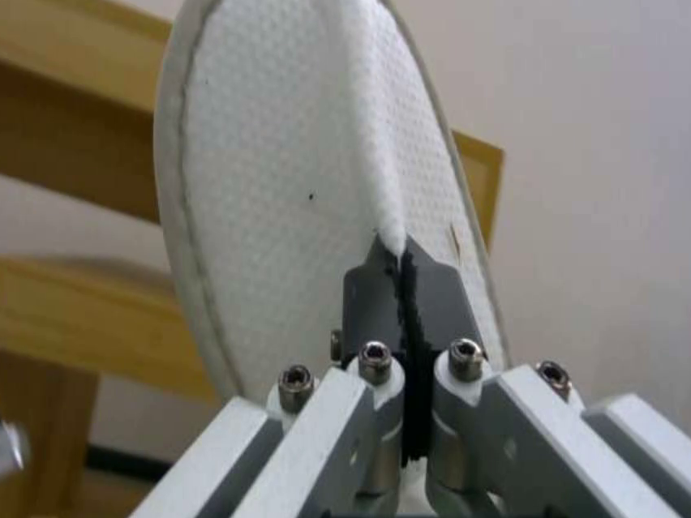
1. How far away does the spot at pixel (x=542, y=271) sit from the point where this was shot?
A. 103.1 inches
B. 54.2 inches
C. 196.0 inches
B
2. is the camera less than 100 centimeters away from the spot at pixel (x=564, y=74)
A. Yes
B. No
B
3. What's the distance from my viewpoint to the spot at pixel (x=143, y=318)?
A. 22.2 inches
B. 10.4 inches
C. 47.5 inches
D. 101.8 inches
A
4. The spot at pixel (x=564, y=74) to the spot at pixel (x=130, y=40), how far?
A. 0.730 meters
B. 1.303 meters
B
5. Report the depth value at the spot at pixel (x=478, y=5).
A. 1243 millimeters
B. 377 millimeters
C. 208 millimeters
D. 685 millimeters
A
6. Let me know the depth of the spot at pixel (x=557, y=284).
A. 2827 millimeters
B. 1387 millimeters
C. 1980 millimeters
B
